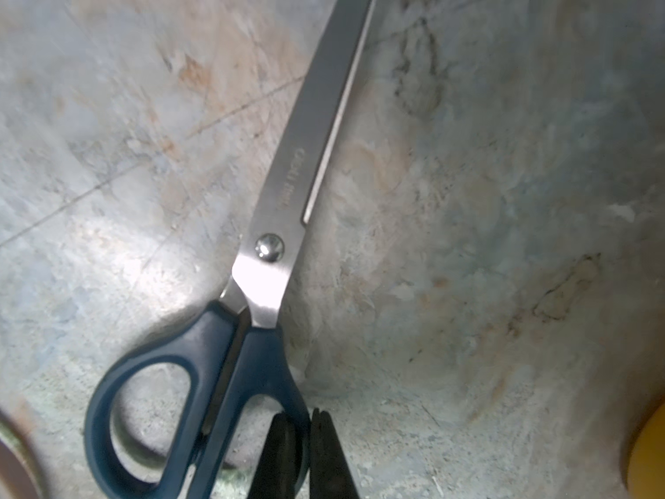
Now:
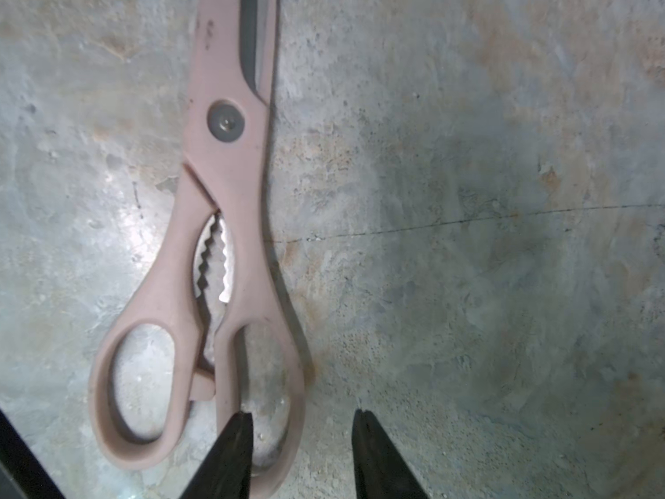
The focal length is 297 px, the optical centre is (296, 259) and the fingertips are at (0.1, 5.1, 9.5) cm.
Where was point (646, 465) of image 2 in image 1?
[502, 372]
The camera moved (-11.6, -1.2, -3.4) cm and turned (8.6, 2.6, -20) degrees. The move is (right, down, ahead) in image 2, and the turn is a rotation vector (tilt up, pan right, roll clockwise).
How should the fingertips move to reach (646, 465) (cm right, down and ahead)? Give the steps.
In image 1: (502, 372)
Lens distortion: small
Without the rotation = (502, 372) rotated by (-8.6, -2.6, 20) degrees = (439, 489)
Disparity in x = 439 - 646 = -207 px
Pixels from centre = 439 - 296 = 143 px
Depth = (focal length * move right - pixels from centre * move ahead) / disparity = (297 * (-11.6) - 143 * (-3.4)) / (-207) = (-3445.2 - (-486.2)) / (-207) = -2959 / (-207) = 14.3 cm
Right of the camera: about 16.9 cm
Down from the camera: about 9.4 cm
From the fingertips = (right, down, depth) - fingertips = (16.9, 9.4, 14.3) - (0.1, 5.1, 9.5) = (16.8, 4.3, 4.8) cm
If I closed now, would that point be between the fingertips? no
